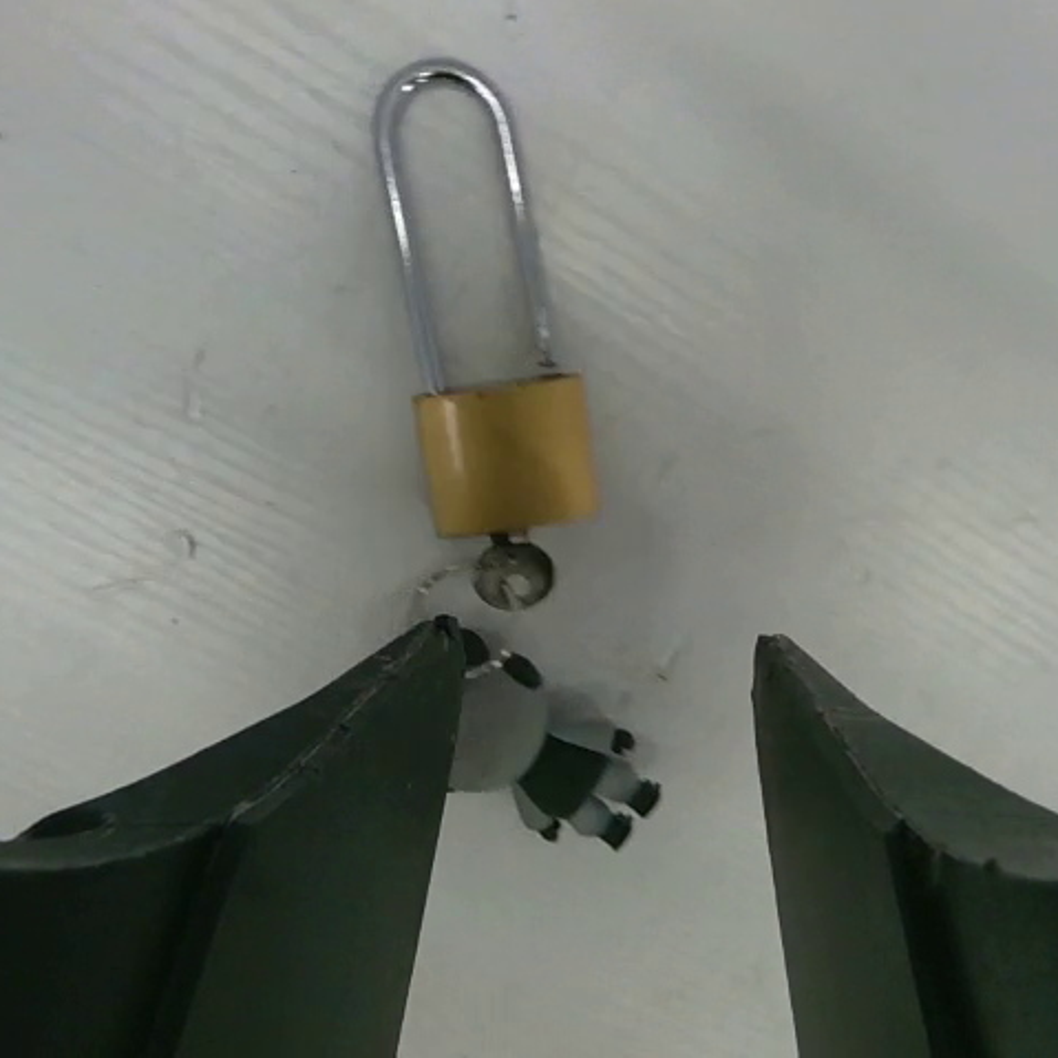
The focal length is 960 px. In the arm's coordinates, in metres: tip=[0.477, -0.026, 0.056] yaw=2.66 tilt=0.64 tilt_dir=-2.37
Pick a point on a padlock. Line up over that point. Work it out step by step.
Padlock: pixel (506, 451)
Going straight down, the gripper lands at: (560, 562)
Gap right in the picture: about -0.012 m
Gap up in the picture: about 0.024 m
Picture right, in the arm's axes = (cos(yaw), sin(yaw)) = (cos(2.66), sin(2.66)) = (-0.886, 0.463)
Picture up, in the arm's axes = (-sin(yaw), cos(yaw)) = (-0.463, -0.886)
Move = gap right * picture right + gap up * picture up = -0.012 * (-0.886, 0.463) + 0.024 * (-0.463, -0.886) = (0.000, -0.027) m
Goal = tip + move = (0.477, -0.026) + (0.000, -0.027) = (0.477, -0.053) m
Distance to move = sqrt(0.000^2 + (-0.027)^2) = 0.027 m
Lined up before moving (within 0.02 m)? 0.027 >= 0.02, so no
